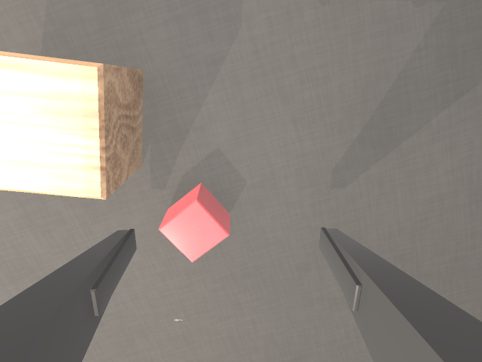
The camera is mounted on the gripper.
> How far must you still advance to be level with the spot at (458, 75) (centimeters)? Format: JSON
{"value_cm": 2.5}
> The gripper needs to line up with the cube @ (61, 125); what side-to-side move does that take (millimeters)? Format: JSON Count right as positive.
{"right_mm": -53}
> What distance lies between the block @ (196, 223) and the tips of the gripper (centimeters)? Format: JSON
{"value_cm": 1.6}
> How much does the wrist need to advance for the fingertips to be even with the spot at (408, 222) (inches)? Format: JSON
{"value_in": 0.9}
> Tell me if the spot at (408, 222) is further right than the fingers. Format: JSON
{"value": true}
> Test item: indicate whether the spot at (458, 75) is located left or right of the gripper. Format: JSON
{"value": "right"}
